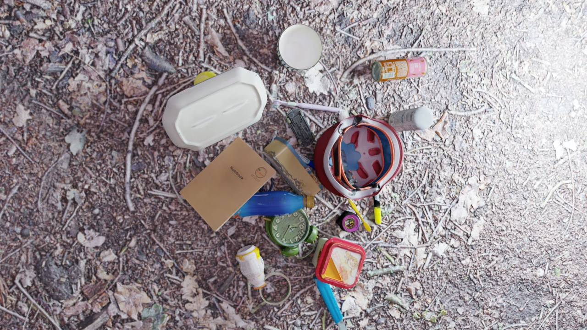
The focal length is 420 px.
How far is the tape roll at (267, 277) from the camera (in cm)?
111.9
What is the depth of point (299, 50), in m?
1.049
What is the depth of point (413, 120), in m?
1.091
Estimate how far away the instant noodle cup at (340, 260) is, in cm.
109.8
